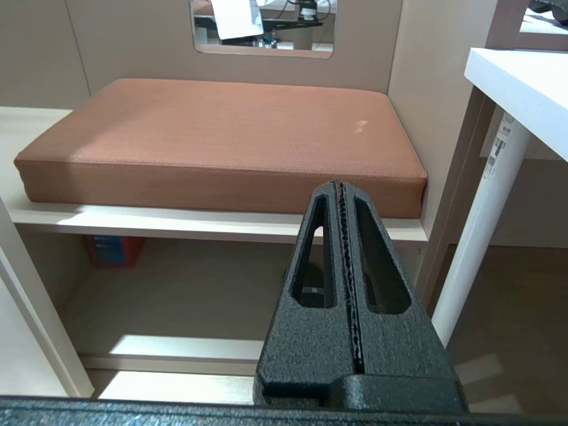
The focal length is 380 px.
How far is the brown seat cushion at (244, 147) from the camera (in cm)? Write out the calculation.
Physical span ≈ 64.4 cm
Opposite edges: (37, 137), (416, 156)
Span in pixels = √((416 - 37)² + (156 - 137)²) = 379 px
Distance = focal length × physical span / span in pixels = 380 × 64.4 / 379 = 64.6 cm
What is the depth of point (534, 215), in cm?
122.3
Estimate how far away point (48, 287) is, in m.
0.802
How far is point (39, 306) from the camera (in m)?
0.610
